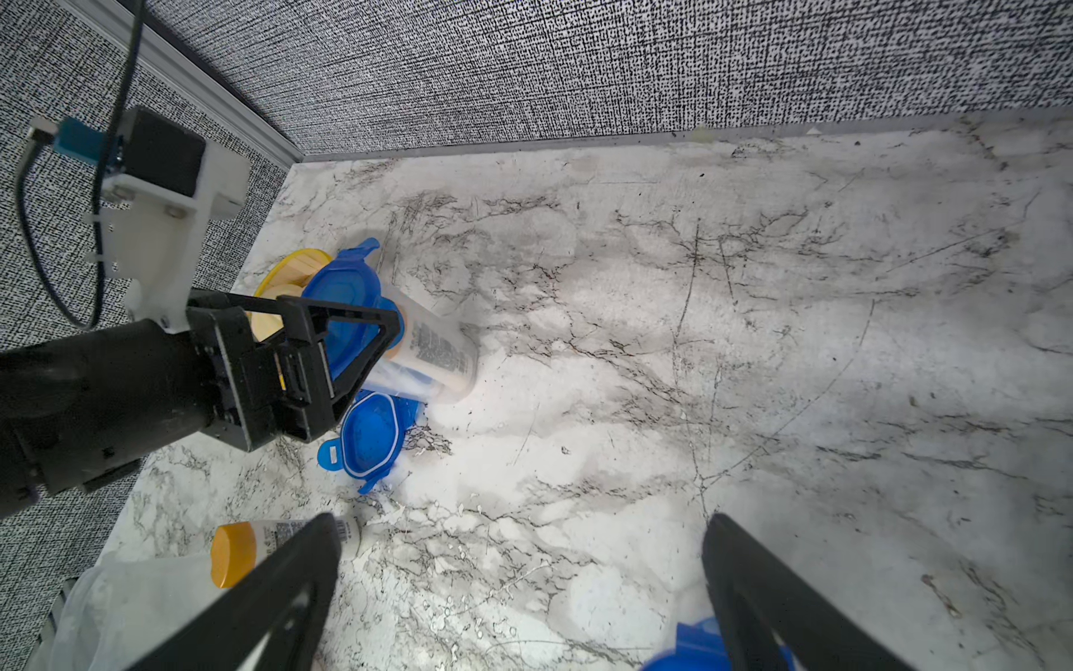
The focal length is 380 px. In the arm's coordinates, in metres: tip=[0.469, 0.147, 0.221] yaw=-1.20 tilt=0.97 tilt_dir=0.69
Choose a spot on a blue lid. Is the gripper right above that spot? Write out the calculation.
Blue lid: at (363, 453)
Going straight down, the gripper lands at: (645, 522)
Error right in the image ≈ -0.282 m
Error up in the image ≈ 0.057 m
Image right, in the arm's axes = (cos(yaw), sin(yaw)) = (cos(-1.20), sin(-1.20)) = (0.362, -0.932)
Image up, in the arm's axes = (-sin(yaw), cos(yaw)) = (0.932, 0.362)
Move = error right × image right + error up × image up = -0.282 × (0.362, -0.932) + 0.057 × (0.932, 0.362) = (-0.049, 0.283) m
New position = tip + move = (0.469, 0.147) + (-0.049, 0.283) = (0.420, 0.430) m
Distance to move = √((-0.049)² + 0.283²) = 0.287 m
Lined up (within 0.02 m)? 0.287 ≥ 0.02, so no
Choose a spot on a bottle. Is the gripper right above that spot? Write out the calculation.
Bottle: at (243, 541)
Going straight down, the gripper lands at: (645, 522)
Error right in the image ≈ -0.277 m
Error up in the image ≈ -0.015 m
Image right, in the arm's axes = (cos(yaw), sin(yaw)) = (cos(-1.20), sin(-1.20)) = (0.362, -0.932)
Image up, in the arm's axes = (-sin(yaw), cos(yaw)) = (0.932, 0.362)
Move = error right × image right + error up × image up = -0.277 × (0.362, -0.932) + (-0.015) × (0.932, 0.362) = (-0.114, 0.253) m
New position = tip + move = (0.469, 0.147) + (-0.114, 0.253) = (0.355, 0.400) m
Distance to move = √((-0.114)² + 0.253²) = 0.277 m
Lined up (within 0.02 m)? 0.277 ≥ 0.02, so no
